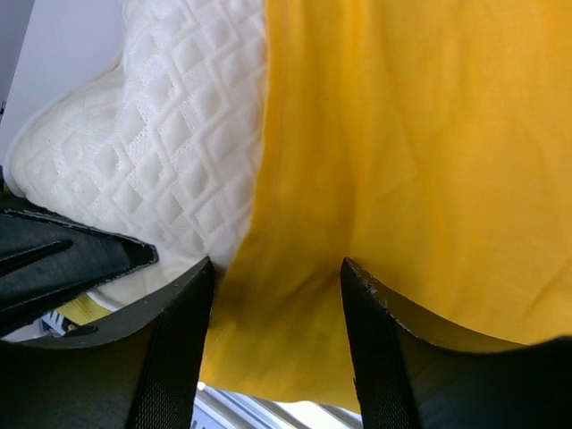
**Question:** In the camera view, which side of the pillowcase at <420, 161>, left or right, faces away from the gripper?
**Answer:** right

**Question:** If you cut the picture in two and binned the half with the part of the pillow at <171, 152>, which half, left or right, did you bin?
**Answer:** left

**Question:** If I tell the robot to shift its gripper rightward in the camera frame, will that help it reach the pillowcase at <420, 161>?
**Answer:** yes

